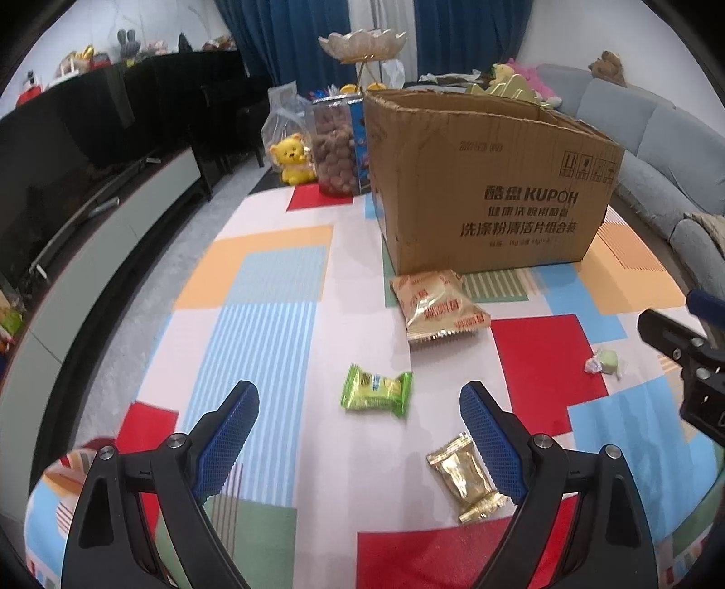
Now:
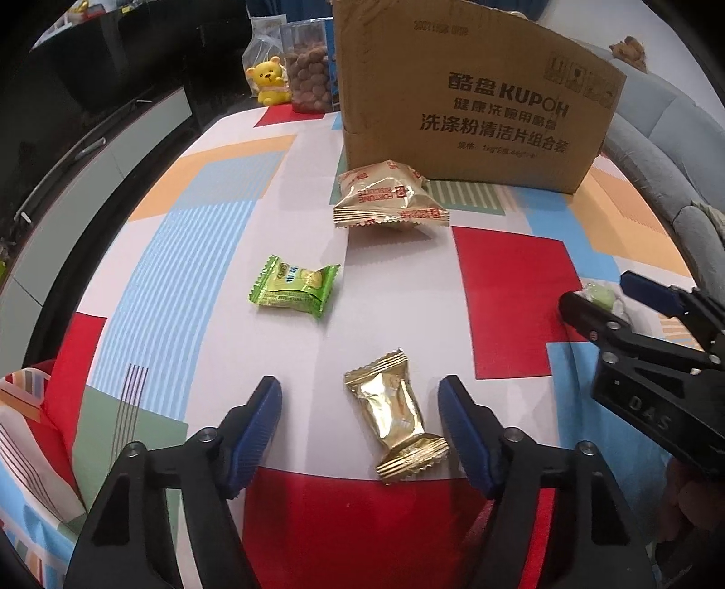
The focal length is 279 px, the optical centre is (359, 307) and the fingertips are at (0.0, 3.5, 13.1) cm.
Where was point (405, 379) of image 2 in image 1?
[473, 455]
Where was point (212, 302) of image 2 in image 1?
[300, 405]
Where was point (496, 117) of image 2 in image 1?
[521, 217]
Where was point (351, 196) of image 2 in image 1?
[417, 314]
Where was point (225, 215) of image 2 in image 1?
[288, 317]
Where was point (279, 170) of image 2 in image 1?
[328, 268]
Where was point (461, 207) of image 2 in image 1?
[493, 299]
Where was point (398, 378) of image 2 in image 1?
[469, 455]
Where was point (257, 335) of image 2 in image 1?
[349, 432]
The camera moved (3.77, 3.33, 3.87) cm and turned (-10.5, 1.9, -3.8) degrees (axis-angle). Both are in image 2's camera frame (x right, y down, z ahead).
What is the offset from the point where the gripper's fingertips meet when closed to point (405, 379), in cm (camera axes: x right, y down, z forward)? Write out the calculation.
In image 1: (473, 455)
Lens distortion: too large to triangulate
Estimated depth ≈ 11.6 cm
Right of the camera = (x - centre x) · depth / focal length = (405 - 359) · 11.6 / 279 = 1.9 cm
Down from the camera = (y - centre y) · depth / focal length = (379 - 307) · 11.6 / 279 = 3.0 cm
From the fingertips = (right, down, depth) - fingertips = (1.9, 3.0, 11.6) - (0.0, 3.5, 13.1) = (1.9, -0.5, -1.5) cm
Between the fingers? yes
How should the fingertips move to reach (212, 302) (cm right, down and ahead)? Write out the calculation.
In image 1: (300, 405)
Lens distortion: too large to triangulate
Estimated depth ≈ 15.2 cm
Right of the camera ≈ -8.9 cm
Down from the camera ≈ -0.3 cm
From the fingertips = (right, down, depth) - fingertips = (-8.9, -0.3, 15.2) - (0.0, 3.5, 13.1) = (-8.9, -3.8, 2.1) cm
Between the fingers? no
